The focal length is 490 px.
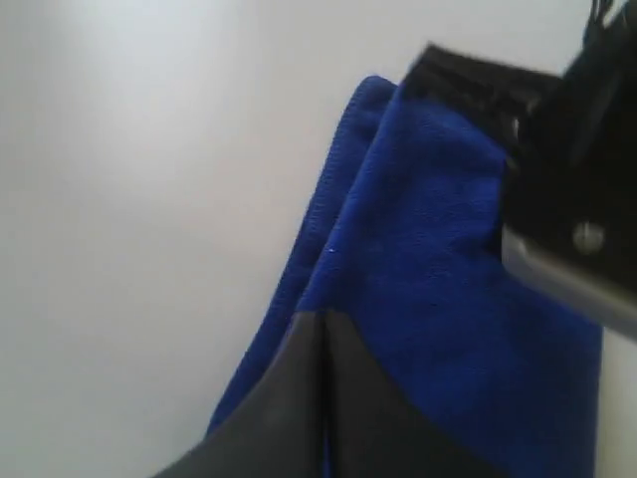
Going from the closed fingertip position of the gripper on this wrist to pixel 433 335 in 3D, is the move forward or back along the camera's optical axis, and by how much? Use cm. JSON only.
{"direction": "forward", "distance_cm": 11.7}

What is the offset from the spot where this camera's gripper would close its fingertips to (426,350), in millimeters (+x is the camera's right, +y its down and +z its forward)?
(50, 31, 113)

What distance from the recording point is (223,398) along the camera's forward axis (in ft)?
0.704

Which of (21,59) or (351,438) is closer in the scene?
(351,438)

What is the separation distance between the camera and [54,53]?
1.072 ft

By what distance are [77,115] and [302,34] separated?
168mm

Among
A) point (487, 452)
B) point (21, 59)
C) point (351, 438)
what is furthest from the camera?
point (21, 59)

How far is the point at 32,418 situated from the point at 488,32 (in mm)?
399

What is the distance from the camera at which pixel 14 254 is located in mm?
250

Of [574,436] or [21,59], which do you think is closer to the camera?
[574,436]

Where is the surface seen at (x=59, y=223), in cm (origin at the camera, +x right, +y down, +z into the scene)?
(-13.6, 0.4, 26.2)

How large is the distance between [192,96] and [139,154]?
2.24 inches

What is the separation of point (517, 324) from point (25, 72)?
0.327 meters

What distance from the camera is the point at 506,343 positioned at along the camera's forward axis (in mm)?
240

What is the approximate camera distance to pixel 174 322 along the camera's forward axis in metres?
0.242

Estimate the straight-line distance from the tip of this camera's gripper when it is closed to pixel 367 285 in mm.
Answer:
128

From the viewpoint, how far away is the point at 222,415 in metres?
0.210

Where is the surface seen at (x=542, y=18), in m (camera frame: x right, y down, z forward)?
(0.185, -0.162, 0.405)

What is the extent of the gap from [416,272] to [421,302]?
1.6 cm

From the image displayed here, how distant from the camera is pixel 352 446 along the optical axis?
6.6cm

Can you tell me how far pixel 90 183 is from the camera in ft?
0.910

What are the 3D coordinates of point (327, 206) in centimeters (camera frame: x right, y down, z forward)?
(0.6, -0.6, 26.9)

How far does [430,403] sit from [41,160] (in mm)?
245

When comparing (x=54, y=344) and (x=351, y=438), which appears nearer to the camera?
(x=351, y=438)

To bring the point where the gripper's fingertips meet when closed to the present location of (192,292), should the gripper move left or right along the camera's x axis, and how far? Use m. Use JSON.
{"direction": "left", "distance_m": 0.065}

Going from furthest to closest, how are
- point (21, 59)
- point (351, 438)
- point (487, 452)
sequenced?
point (21, 59) > point (487, 452) > point (351, 438)

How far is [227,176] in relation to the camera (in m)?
0.292
